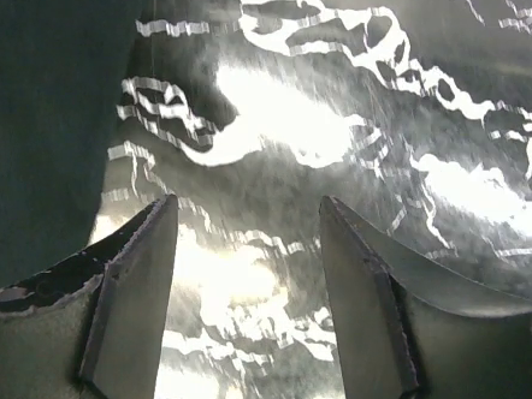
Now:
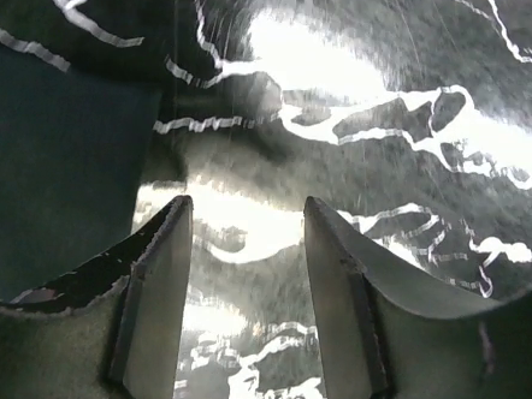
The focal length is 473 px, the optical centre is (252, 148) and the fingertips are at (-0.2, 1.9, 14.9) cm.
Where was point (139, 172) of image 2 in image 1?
[122, 68]
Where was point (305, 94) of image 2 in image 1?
[260, 7]
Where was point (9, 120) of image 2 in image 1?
[16, 13]
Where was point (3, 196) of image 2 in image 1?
[6, 79]
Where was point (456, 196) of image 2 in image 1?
[394, 112]
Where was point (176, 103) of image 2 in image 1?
[155, 8]
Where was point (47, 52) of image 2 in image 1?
out of view
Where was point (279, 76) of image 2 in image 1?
out of view
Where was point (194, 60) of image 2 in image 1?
out of view
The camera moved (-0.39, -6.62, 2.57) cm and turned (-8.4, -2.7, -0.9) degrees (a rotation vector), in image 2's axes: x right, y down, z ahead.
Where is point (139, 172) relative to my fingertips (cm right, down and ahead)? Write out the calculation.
In image 1: (122, 68)
Lens distortion: small
Without the rotation = (122, 68) rotated by (8.4, 2.7, 0.9) degrees = (143, -6)
Shift in y = -6 − 172 = -178 px
Pixels from centre = -6 − 148 = -154 px
Depth = (focal length × move down − pixels from centre × move ahead) ÷ shift = (473 × (-6.62) − (-154) × 2.57) ÷ (-178) = (-3131.26 − (-395.78)) ÷ (-178) = -2735.48 ÷ (-178) = 15.4 cm
Right of the camera = (x − centre x) × depth ÷ focal length = (139 − 252) × 15.4 ÷ 473 = -3.7 cm
Down from the camera = (y − centre y) × depth ÷ focal length = (172 − 148) × 15.4 ÷ 473 = 0.8 cm
From the fingertips = (right, down, depth) − fingertips = (-3.7, 0.8, 15.4) − (-0.2, 1.9, 14.9) = (-3.5, -1.1, 0.5) cm
Is that point where the fingertips would close? maybe
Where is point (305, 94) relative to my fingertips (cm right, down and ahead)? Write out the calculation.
In image 1: (260, 7)
Lens distortion: small
Without the rotation = (260, 7) rotated by (8.4, 2.7, 0.9) degrees = (286, -73)
Shift in y = -73 − 94 = -167 px
Pixels from centre = -73 − 148 = -221 px
Depth = (focal length × move down − pixels from centre × move ahead) ÷ shift = (473 × (-6.62) − (-221) × 2.57) ÷ (-167) = (-3131.26 − (-567.97)) ÷ (-167) = -2563.29 ÷ (-167) = 15.3 cm
Right of the camera = (x − centre x) × depth ÷ focal length = (305 − 252) × 15.3 ÷ 473 = 1.7 cm
Down from the camera = (y − centre y) × depth ÷ focal length = (94 − 148) × 15.3 ÷ 473 = -1.7 cm
From the fingertips = (right, down, depth) − fingertips = (1.7, -1.7, 15.3) − (-0.2, 1.9, 14.9) = (1.9, -3.6, 0.4) cm
Is that point where the fingertips would close? no
